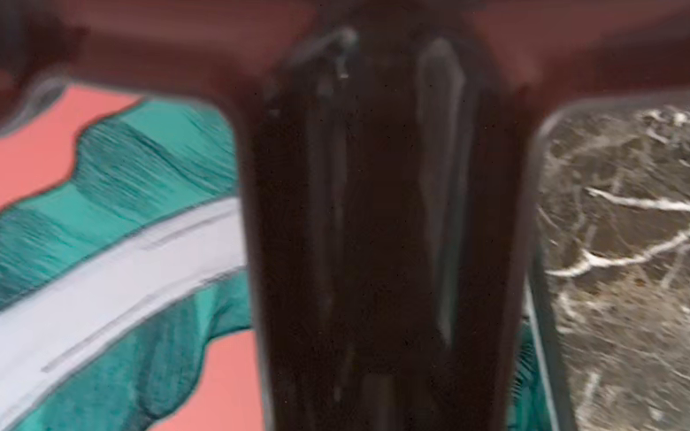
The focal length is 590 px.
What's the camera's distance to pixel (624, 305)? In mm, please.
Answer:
About 399 millimeters from the camera.
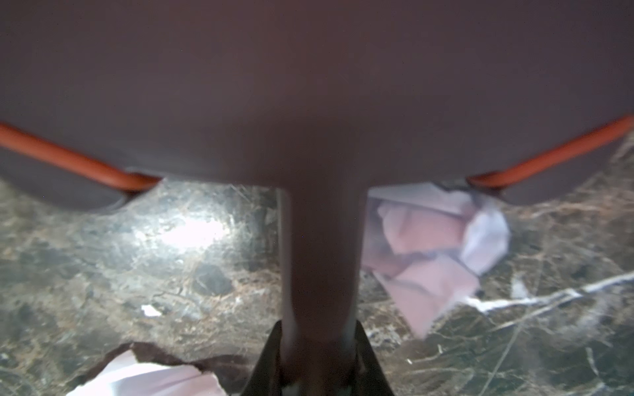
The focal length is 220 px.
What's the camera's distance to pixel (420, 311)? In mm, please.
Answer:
About 109 millimeters from the camera.
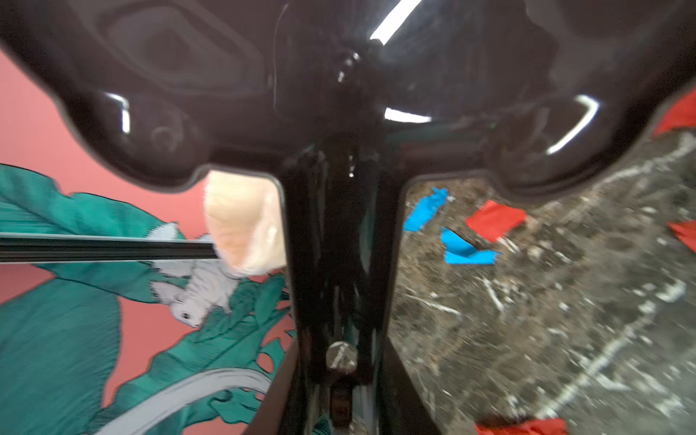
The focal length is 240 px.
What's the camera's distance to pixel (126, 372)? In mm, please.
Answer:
About 426 millimeters from the camera.
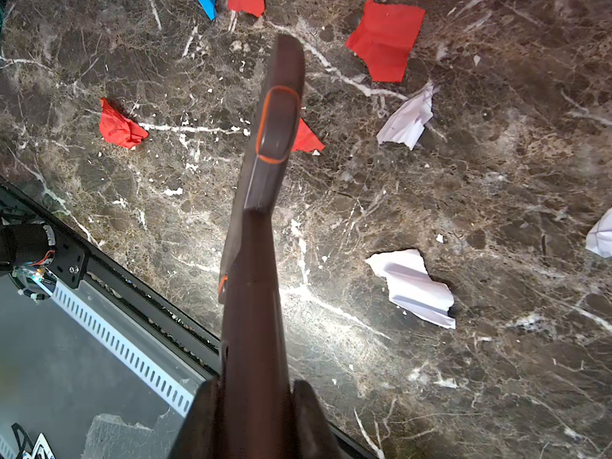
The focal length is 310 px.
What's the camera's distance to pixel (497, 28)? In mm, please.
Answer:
About 310 millimeters from the camera.
